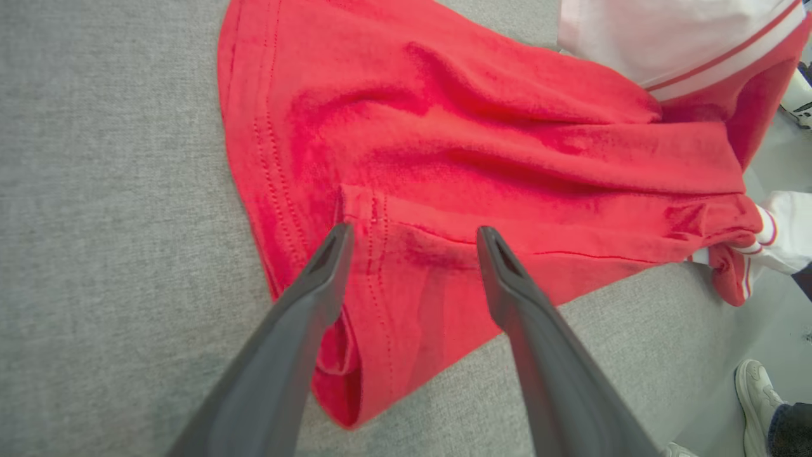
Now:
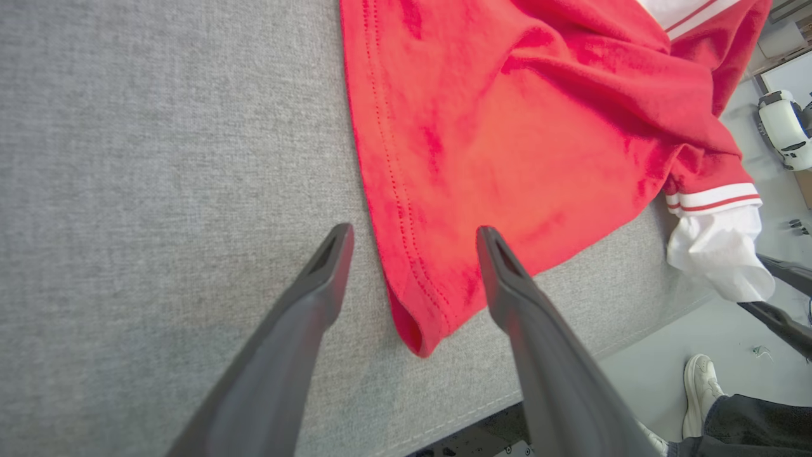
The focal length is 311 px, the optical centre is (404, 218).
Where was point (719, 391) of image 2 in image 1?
[777, 399]
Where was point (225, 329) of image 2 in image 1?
out of view
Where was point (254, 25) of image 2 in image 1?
[130, 299]
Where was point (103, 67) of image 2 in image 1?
out of view
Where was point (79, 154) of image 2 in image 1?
out of view
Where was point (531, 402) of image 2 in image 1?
on the gripper
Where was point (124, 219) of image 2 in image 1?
out of view
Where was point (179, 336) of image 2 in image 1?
out of view
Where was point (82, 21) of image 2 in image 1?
out of view
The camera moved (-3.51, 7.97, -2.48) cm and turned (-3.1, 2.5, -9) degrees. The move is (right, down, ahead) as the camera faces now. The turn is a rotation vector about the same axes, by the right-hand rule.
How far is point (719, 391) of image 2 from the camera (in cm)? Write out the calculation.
In image 1: (777, 399)
Lens distortion: too large to triangulate
Depth ≈ 76.0 cm
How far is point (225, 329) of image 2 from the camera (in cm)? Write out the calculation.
In image 1: out of view, so can't triangulate
Depth ≈ 9.9 cm
